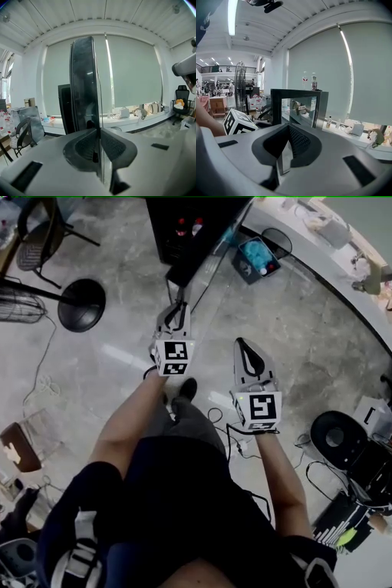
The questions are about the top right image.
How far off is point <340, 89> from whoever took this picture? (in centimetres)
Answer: 91
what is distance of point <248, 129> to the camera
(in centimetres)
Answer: 12
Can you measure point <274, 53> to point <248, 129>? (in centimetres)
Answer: 308
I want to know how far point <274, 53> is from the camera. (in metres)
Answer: 2.16
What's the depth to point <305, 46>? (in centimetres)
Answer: 130
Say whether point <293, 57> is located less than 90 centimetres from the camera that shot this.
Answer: no
